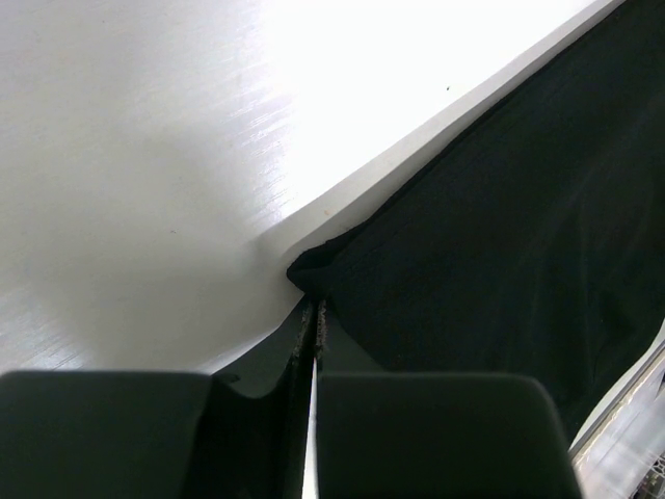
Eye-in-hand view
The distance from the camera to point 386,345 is 18.0 cm.
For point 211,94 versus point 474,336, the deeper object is point 474,336.
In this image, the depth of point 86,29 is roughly 8.8 cm.
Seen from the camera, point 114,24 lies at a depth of 9.0 cm.
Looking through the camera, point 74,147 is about 9.4 cm away.
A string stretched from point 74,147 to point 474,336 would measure 19.5 cm.
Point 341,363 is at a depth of 8.4 cm.
